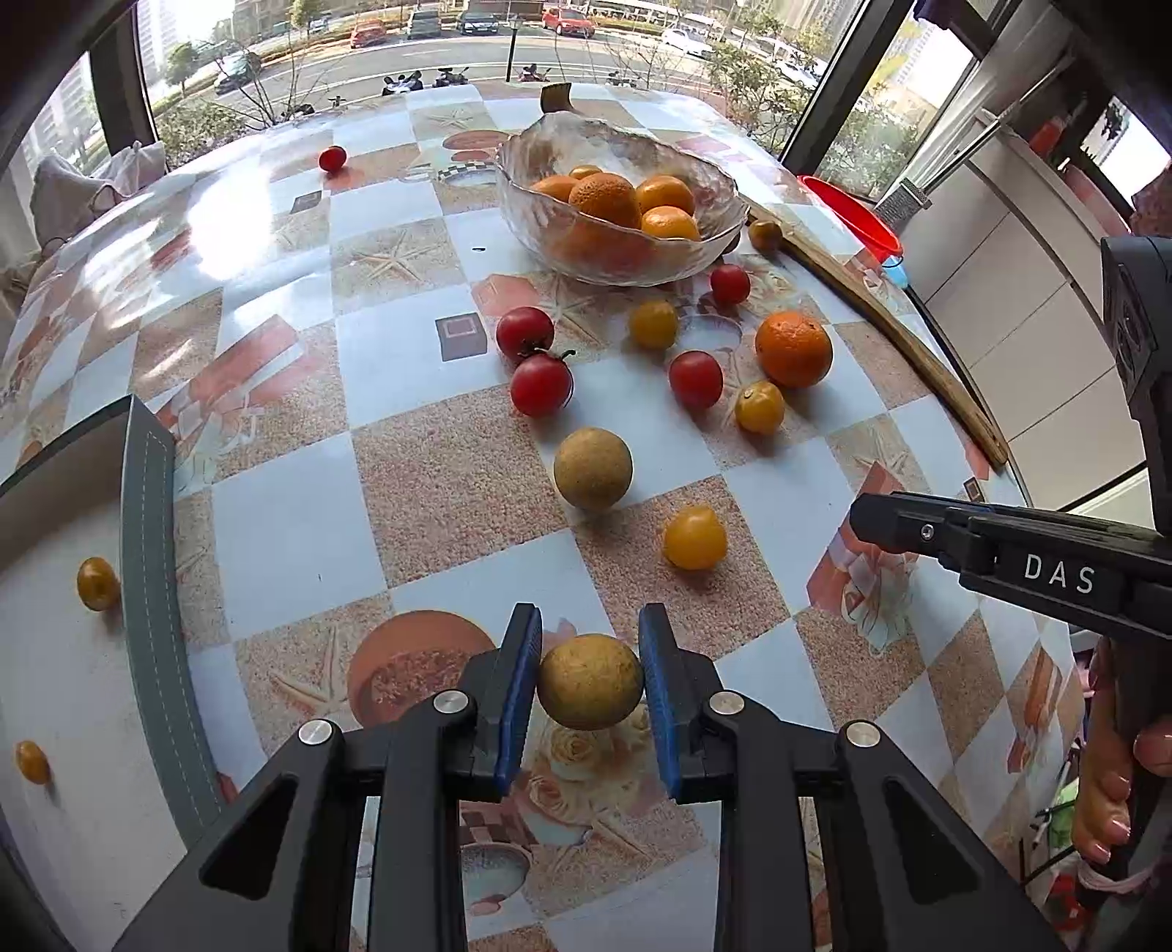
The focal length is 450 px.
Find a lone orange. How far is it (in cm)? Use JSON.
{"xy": [794, 348], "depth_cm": 17.9}
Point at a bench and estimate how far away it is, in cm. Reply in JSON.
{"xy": [294, 527], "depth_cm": 13.7}
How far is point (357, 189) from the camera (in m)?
0.21
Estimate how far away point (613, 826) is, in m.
0.12
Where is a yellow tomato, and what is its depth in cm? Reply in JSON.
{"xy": [692, 537], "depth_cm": 14.8}
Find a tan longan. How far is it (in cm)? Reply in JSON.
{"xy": [591, 679], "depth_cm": 10.1}
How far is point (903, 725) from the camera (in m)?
0.15
